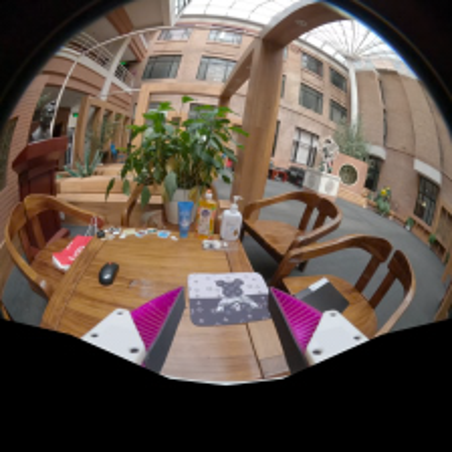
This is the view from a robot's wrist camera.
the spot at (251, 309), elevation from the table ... 0.0 centimetres
